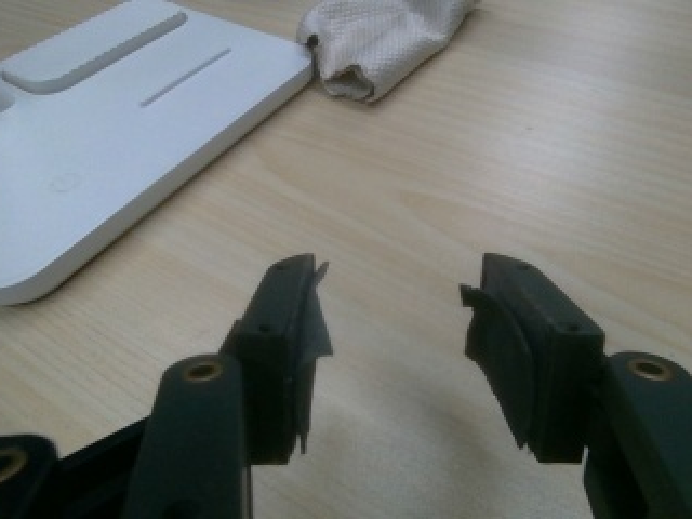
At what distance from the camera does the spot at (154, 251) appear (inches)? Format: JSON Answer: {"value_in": 6.5}
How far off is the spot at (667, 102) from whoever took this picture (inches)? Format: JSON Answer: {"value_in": 8.4}
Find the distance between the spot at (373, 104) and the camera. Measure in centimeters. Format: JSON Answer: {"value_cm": 22.1}
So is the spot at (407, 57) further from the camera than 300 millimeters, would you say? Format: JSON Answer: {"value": false}
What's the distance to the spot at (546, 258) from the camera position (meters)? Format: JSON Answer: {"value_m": 0.156}
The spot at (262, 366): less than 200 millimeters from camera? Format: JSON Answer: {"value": true}
